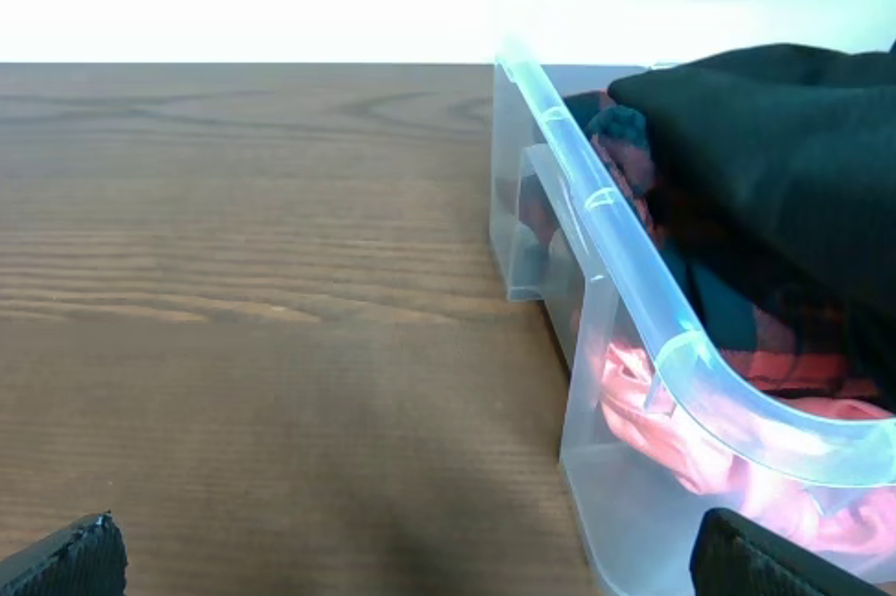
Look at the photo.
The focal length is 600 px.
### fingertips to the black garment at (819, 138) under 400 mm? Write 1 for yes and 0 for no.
1

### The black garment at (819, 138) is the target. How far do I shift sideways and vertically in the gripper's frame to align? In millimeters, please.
120 right, 48 up

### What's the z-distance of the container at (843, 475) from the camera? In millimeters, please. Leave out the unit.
116

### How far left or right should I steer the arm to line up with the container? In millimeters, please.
89 right

